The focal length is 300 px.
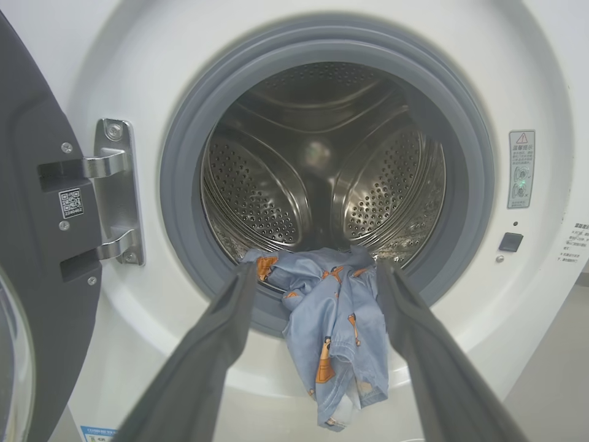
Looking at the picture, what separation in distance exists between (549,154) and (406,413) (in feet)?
1.178

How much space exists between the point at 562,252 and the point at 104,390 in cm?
53.8

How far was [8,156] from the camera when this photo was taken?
178 mm

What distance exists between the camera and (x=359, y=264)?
1.374 feet

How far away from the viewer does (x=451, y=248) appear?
30.5 centimetres

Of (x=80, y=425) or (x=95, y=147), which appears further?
(x=80, y=425)

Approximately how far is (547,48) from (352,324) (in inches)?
12.12

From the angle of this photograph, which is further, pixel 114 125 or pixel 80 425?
pixel 80 425

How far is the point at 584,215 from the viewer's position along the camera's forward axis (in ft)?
0.862

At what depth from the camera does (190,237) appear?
11.70 inches

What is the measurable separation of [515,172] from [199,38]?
0.300 m

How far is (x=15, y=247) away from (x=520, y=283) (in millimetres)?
443

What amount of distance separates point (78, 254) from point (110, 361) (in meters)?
0.176

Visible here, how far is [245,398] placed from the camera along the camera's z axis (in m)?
0.372

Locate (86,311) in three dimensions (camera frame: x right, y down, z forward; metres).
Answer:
(-0.171, 0.075, 0.261)

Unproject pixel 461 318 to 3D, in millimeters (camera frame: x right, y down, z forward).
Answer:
(201, 118, 340)

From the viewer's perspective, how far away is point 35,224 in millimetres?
202

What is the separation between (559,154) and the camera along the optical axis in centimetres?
24.7

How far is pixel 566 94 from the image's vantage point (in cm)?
21.8

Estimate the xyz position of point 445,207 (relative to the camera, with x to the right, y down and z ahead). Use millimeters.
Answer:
(167, -14, 313)

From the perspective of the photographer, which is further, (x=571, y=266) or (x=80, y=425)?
(x=80, y=425)
